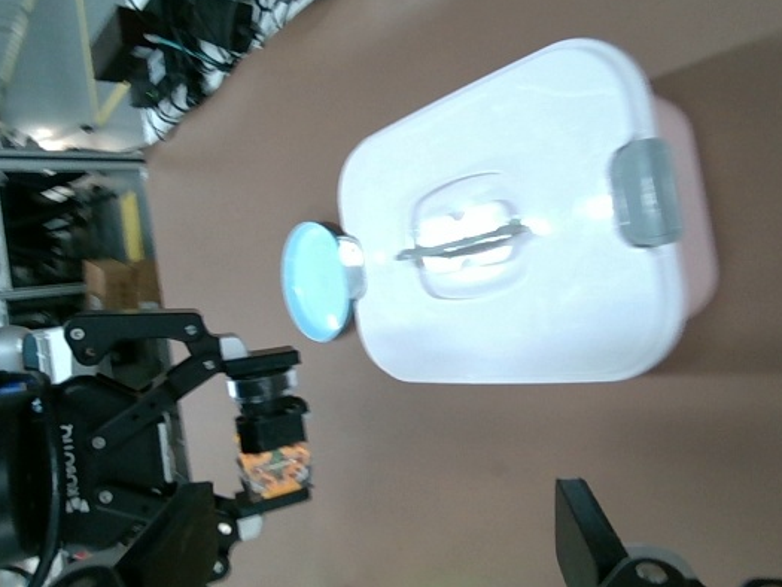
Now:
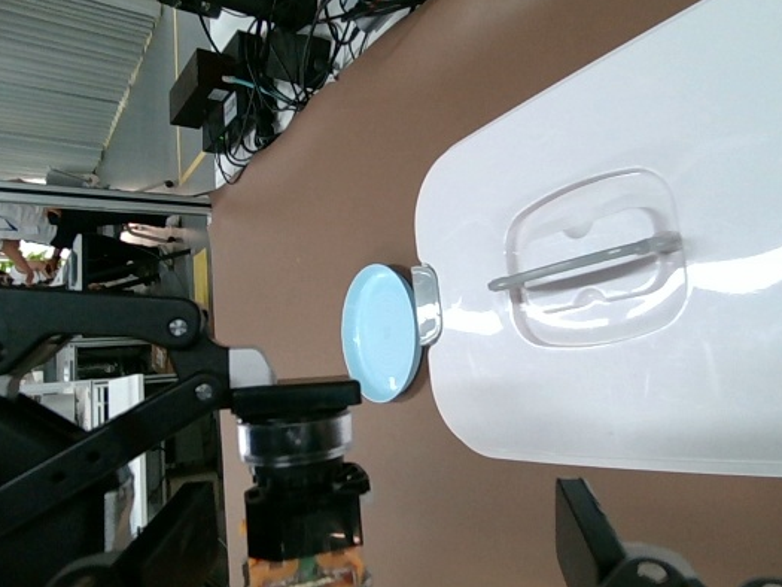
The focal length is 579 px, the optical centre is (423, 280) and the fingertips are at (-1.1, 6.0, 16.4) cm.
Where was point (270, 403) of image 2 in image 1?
[247, 367]
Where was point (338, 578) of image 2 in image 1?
[294, 461]
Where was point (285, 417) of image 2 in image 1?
[256, 375]
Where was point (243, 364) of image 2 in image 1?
[229, 346]
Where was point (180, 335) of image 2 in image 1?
[193, 335]
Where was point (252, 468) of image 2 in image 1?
[239, 404]
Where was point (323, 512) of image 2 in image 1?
[282, 425]
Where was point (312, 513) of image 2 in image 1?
[276, 426]
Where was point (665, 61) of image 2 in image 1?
[511, 96]
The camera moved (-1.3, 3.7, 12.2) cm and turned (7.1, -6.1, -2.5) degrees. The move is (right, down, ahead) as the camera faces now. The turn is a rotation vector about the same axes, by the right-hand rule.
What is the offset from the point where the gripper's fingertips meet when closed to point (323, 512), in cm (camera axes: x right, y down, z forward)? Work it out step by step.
Same point in image 1: (282, 425)
Lens distortion: small, but the shift is too small to rely on once the turn is undone
Estimated depth: about 15.8 cm
Right of the camera = (x - centre x) * depth / focal length = (323 - 423) * 15.8 / 579 = -2.7 cm
Down from the camera = (y - centre y) * depth / focal length = (512 - 280) * 15.8 / 579 = 6.3 cm
From the fingertips = (right, down, depth) - fingertips = (-2.7, 6.3, 15.8) - (-1.1, 6.0, 16.4) = (-1.6, 0.3, -0.6) cm
Between the fingers? yes
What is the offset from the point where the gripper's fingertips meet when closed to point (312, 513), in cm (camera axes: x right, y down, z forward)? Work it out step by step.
Same point in image 1: (276, 426)
Lens distortion: small, but the shift is too small to rely on once the turn is undone
Estimated depth: about 15.7 cm
Right of the camera = (x - centre x) * depth / focal length = (312 - 423) * 15.7 / 579 = -3.0 cm
Down from the camera = (y - centre y) * depth / focal length = (513 - 280) * 15.7 / 579 = 6.3 cm
From the fingertips = (right, down, depth) - fingertips = (-3.0, 6.3, 15.7) - (-1.1, 6.0, 16.4) = (-1.9, 0.3, -0.7) cm
Between the fingers? yes
